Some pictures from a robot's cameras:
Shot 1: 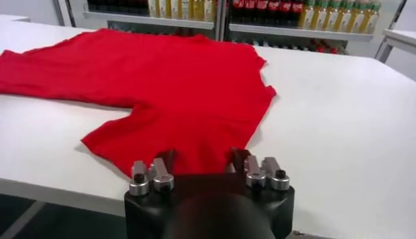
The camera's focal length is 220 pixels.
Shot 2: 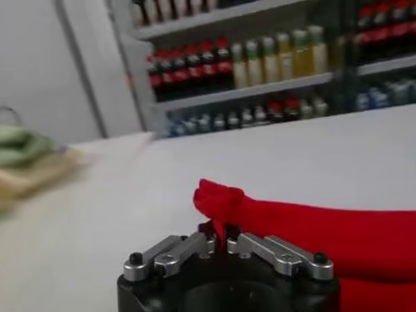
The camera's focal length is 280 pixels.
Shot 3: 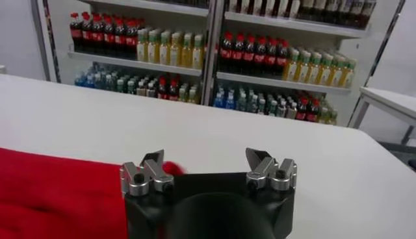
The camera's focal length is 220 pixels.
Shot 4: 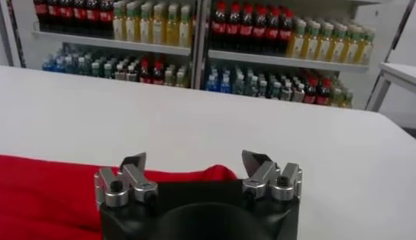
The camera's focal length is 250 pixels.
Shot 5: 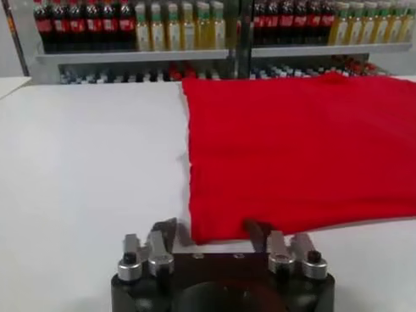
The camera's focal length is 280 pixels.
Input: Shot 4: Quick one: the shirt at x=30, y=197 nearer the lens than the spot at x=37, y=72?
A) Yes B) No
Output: A
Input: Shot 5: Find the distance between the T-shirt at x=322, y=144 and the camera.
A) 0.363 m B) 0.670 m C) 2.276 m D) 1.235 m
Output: A
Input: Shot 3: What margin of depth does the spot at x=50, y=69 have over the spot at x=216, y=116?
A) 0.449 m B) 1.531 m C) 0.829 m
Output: B
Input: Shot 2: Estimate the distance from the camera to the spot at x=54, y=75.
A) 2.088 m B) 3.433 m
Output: A
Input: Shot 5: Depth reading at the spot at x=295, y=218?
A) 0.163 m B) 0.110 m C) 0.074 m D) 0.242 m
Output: D
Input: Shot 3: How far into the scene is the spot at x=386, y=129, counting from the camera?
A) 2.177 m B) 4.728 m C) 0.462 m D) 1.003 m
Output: A
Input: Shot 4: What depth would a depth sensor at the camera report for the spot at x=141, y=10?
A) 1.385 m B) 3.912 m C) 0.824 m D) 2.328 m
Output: A
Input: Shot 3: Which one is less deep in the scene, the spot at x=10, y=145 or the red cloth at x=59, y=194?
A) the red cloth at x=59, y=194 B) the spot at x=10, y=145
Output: A
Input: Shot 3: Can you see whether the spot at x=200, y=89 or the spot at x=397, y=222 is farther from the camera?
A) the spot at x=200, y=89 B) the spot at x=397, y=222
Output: A
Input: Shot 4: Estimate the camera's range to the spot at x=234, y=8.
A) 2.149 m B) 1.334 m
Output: B
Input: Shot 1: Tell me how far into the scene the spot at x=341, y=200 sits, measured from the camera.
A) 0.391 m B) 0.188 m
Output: B
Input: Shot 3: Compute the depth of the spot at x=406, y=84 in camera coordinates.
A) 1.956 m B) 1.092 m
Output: A
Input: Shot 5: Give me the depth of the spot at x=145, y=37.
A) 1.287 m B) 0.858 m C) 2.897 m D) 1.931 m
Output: A
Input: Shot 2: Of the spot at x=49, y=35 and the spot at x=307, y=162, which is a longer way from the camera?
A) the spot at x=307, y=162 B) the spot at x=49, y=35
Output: B
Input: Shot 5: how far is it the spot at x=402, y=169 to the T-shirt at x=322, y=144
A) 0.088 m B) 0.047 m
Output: A
